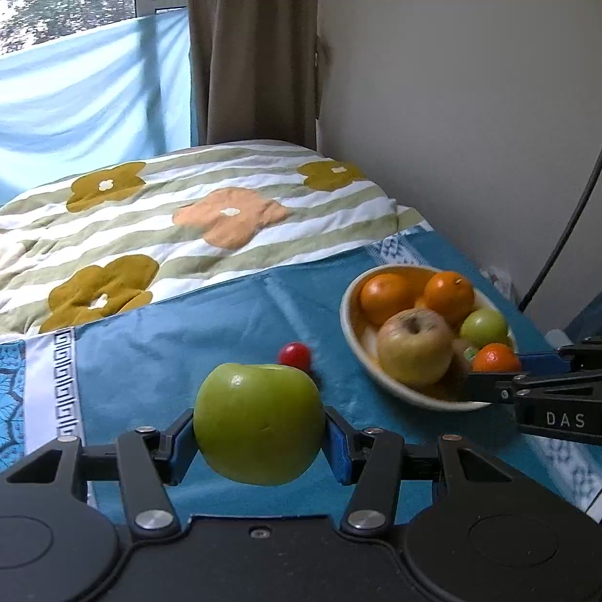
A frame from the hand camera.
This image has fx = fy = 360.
Does the green apple near column 260, row 418 surpass 6.5 cm in width?
=> No.
How far is the small orange near column 386, row 294 from me, looking through this camera? [cm] Just the number.
=> 35.0
i need the depth for the bowl near column 436, row 392
[cm] Just the number.
=> 29.8
